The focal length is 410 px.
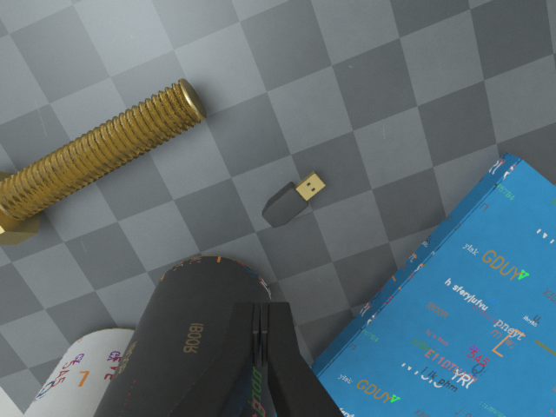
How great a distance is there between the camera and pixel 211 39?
0.586ft

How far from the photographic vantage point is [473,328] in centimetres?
22.1

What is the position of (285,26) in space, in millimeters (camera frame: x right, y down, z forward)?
(3, -79, 177)

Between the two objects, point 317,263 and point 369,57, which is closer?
point 369,57

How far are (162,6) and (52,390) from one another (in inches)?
7.05

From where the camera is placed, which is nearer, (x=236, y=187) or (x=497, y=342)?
(x=236, y=187)

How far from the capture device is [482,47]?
0.182 metres

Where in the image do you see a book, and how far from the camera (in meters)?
(461,314), 0.217 meters

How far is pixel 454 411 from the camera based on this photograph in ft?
0.793

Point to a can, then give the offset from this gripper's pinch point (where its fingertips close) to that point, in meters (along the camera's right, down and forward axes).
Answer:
(185, 339), offset (-0.028, 0.009, 0.006)

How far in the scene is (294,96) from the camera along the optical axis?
0.188m

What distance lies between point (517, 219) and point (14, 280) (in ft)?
0.853

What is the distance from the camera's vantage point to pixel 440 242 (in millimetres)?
203

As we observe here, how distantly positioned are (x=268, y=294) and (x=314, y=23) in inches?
5.15

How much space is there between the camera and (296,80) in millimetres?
185

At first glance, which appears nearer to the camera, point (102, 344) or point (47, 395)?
point (47, 395)

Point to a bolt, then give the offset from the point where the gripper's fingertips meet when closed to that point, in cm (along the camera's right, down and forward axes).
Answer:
(94,157), offset (-7.2, -6.0, 2.9)

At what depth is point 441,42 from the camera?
0.181 metres

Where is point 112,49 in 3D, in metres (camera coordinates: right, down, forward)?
(-0.073, -0.069, 0.179)

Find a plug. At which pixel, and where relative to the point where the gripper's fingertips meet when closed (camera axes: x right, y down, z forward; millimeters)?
(291, 200), offset (12, -43, 50)

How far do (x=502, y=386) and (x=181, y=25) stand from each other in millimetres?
256
